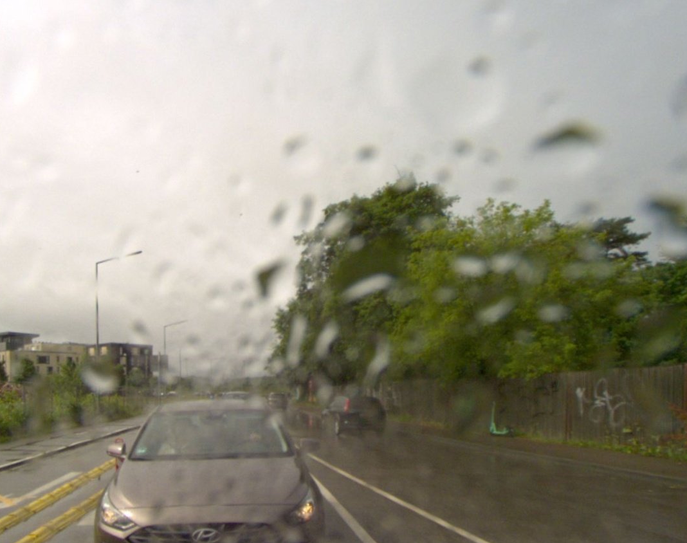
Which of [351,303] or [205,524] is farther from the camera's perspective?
[351,303]

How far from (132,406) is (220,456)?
114 ft

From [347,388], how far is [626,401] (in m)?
29.6

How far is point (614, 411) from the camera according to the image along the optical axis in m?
16.0

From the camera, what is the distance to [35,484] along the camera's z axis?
9529 millimetres

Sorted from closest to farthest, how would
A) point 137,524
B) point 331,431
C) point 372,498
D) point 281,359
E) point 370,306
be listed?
point 137,524, point 372,498, point 331,431, point 370,306, point 281,359

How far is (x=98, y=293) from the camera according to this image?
94.3ft

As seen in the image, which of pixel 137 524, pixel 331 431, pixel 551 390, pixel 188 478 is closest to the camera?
pixel 137 524

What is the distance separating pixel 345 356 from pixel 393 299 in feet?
14.9

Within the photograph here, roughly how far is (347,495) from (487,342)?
52.3ft

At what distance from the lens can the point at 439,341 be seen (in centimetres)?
1986

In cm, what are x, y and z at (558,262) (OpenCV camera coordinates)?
(749, -9, 2383)

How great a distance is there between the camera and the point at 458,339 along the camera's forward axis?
2088 centimetres

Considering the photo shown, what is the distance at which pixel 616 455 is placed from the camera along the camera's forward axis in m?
15.1

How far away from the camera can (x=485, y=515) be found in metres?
7.90

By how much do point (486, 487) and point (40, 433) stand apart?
16.9 meters

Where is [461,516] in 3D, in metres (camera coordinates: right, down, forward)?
(1.53, 3.23, 7.68)

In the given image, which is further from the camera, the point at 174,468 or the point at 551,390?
the point at 551,390

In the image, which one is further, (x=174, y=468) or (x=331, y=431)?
(x=331, y=431)

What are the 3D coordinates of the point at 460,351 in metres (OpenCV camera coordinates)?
(4.10, 3.06, 22.70)

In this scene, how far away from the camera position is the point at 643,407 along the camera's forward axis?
49.6 feet

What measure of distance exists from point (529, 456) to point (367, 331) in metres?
15.0

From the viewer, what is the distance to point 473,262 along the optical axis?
71.9 ft
